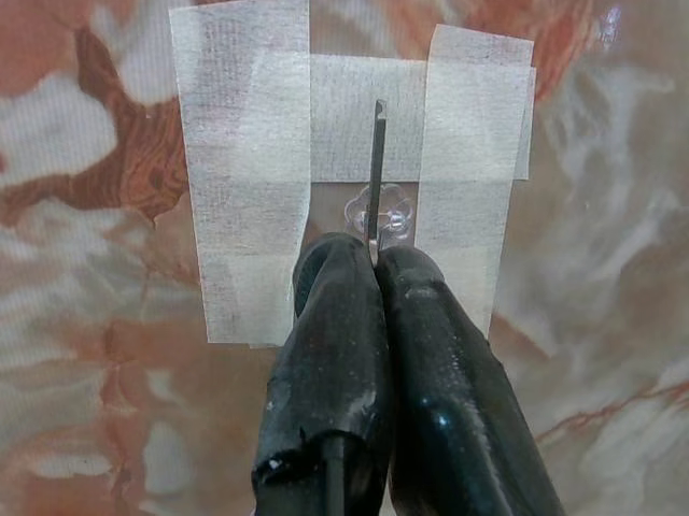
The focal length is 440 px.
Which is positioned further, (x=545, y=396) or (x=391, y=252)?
(x=545, y=396)

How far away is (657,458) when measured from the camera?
0.804 ft

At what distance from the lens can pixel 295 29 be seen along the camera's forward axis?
0.12 m

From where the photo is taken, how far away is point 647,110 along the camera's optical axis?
15.1 centimetres

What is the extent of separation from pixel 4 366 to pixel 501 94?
172 millimetres

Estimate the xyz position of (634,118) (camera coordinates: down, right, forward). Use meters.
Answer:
(-0.047, 0.101, 0.151)

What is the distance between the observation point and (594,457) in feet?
0.75

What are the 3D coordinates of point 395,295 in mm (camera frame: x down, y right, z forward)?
(7, 8, 73)

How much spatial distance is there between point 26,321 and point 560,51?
0.18 meters

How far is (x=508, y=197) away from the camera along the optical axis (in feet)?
0.49

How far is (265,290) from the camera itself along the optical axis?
0.14 metres

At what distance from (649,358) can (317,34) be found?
0.21 metres

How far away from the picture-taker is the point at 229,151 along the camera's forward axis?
12.2 cm

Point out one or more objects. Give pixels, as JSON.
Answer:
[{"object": "thin metal strip", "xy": [378, 161]}]

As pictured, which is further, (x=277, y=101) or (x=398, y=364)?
(x=277, y=101)

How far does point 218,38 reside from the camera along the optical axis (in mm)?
112

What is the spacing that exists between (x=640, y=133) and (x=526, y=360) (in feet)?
0.32

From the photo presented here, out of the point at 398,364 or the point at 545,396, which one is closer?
the point at 398,364
